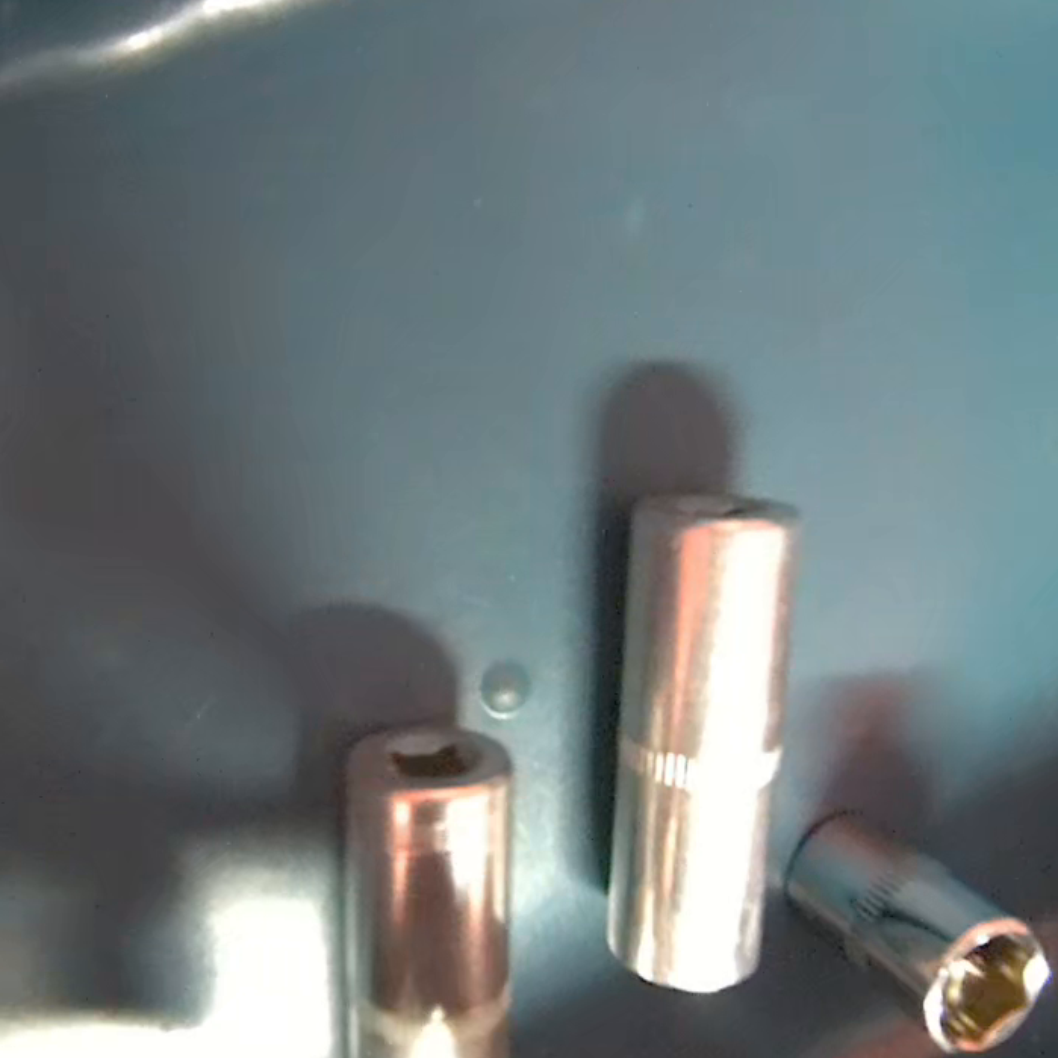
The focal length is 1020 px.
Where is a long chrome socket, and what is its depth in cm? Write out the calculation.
Location: (429, 995)
Endpoints: (344, 982), (509, 984)
Apparent span = √((509 - 344)² + (984 - 982)²) = 165 px
Real span ≈ 1.7 cm
Distance from the camera = focal length · real span / apparent span = 1020 · 1.7 / 165 = 10.5 cm
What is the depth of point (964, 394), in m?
0.119
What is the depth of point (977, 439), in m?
0.121
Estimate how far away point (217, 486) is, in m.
0.099
